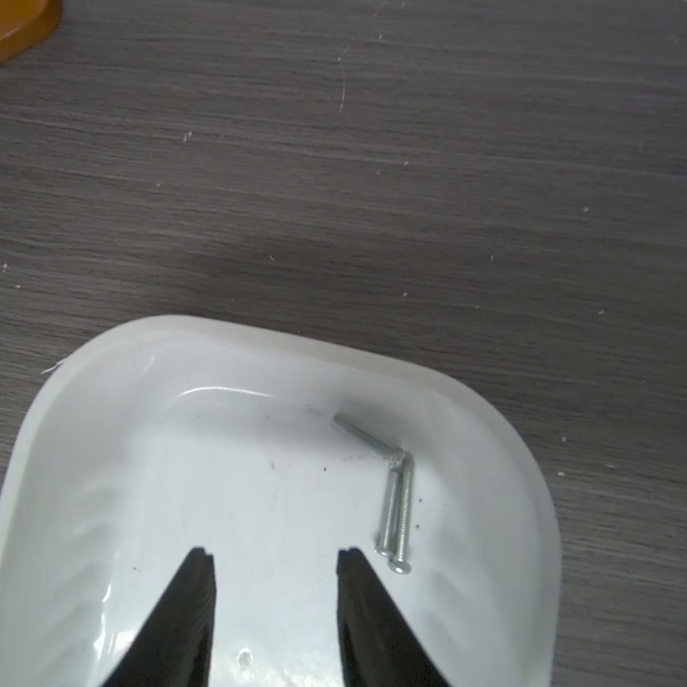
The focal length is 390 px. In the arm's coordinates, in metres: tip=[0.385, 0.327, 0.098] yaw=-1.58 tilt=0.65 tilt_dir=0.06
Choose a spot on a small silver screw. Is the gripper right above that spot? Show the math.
Small silver screw: at (399, 564)
Spot straight below the gripper: (299, 505)
Offset right in the picture ≈ 0.042 m
Offset up in the picture ≈ -0.022 m
Picture right, in the arm's axes = (cos(yaw), sin(yaw)) = (cos(-1.58), sin(-1.58)) = (-0.009, -1.000)
Picture up, in the arm's axes = (-sin(yaw), cos(yaw)) = (1.000, -0.009)
Move = offset right × picture right + offset up × picture up = 0.042 × (-0.009, -1.000) + (-0.022) × (1.000, -0.009) = (-0.022, -0.042) m
Target = tip + move = (0.385, 0.327) + (-0.022, -0.042) = (0.363, 0.285) m
Distance to move = √((-0.022)² + (-0.042)²) = 0.047 m
Lined up (within 0.02 m)? 0.047 ≥ 0.02, so no
